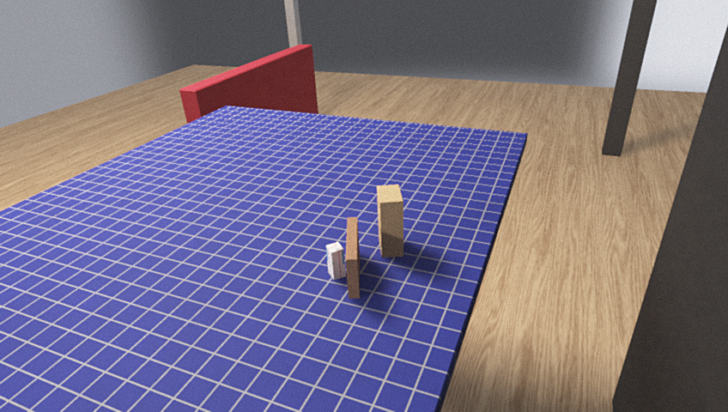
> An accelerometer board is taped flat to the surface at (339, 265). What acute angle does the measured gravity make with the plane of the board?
0 degrees.
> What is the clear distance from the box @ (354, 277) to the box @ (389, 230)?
0.035 meters.
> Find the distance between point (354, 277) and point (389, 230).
0.112 meters.
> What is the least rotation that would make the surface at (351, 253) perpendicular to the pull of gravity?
0 degrees.
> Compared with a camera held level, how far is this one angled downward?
29 degrees.
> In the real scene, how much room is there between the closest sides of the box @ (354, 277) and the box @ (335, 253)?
0.005 meters.
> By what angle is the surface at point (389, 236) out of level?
90 degrees.
